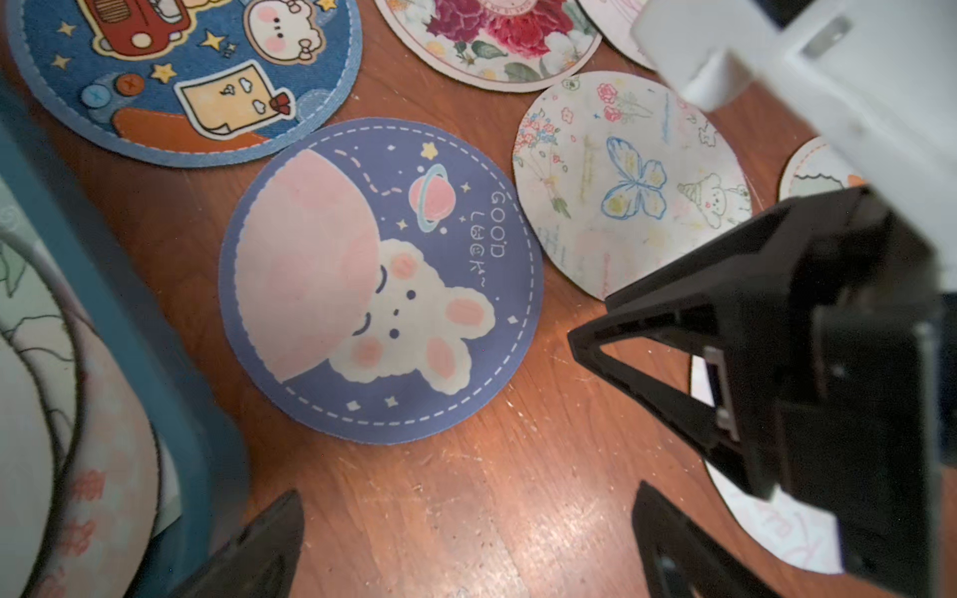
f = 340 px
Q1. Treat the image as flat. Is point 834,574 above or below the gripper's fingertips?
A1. In the image, point 834,574 is below the gripper's fingertips.

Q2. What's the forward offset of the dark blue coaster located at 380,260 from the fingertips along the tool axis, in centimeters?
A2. Looks like 12.2 centimeters.

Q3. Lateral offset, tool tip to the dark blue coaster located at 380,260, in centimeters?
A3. 5.2 centimeters to the left, roughly.

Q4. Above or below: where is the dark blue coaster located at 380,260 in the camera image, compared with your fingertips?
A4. In the camera image, the dark blue coaster located at 380,260 is above the fingertips.

